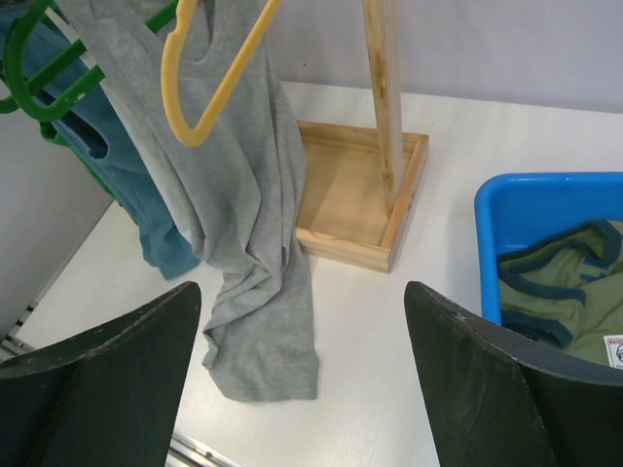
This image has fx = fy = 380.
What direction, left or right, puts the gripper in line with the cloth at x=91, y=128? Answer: left
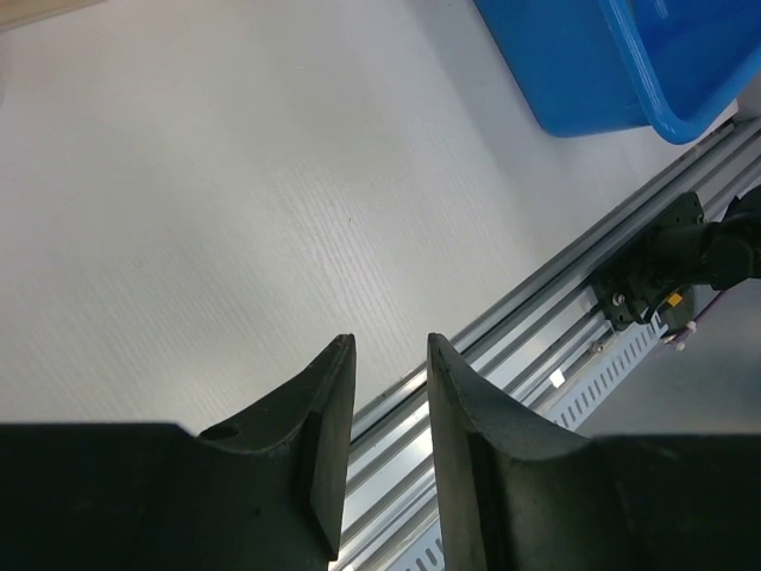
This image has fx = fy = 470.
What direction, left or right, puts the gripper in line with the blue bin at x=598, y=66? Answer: right
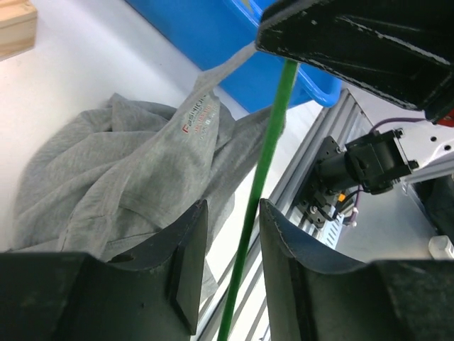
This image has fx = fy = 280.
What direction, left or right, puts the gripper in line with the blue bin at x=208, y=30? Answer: left
